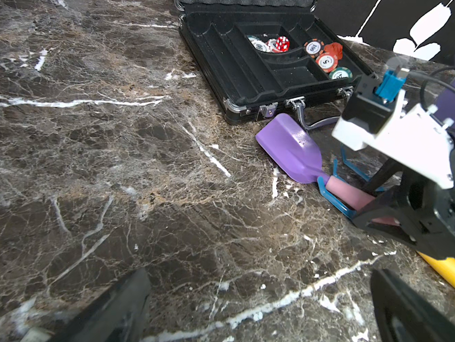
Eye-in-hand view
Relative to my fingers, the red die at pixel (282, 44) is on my right.
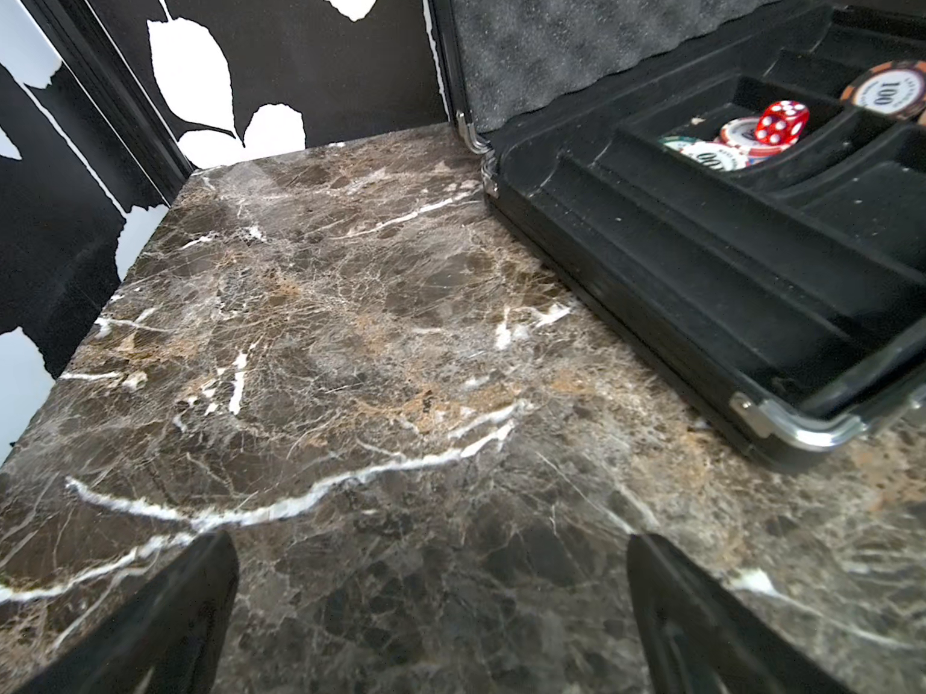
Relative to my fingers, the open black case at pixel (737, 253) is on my right.
